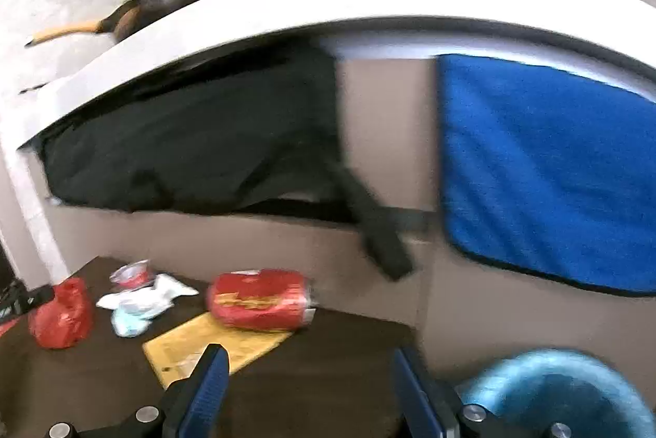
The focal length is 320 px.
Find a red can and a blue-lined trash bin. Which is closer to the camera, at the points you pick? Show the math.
Red can: pixel (269, 300), depth ~ 31.1 cm
Blue-lined trash bin: pixel (535, 389), depth ~ 24.4 cm
Depths: 24.4 < 31.1
Closer to the camera: blue-lined trash bin
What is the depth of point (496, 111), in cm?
17.6
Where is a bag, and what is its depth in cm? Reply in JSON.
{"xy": [61, 323], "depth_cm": 30.8}
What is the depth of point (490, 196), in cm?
21.0
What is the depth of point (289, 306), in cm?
30.6
